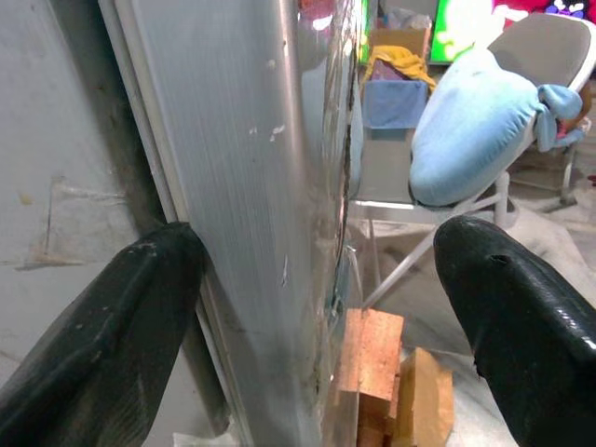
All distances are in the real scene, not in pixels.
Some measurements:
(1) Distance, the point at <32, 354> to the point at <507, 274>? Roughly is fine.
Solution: approximately 9 cm
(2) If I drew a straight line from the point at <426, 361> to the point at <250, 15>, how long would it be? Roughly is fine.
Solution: approximately 91 cm
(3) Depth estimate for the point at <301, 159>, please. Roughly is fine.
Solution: approximately 8 cm
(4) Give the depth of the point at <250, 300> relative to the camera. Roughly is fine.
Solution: approximately 10 cm
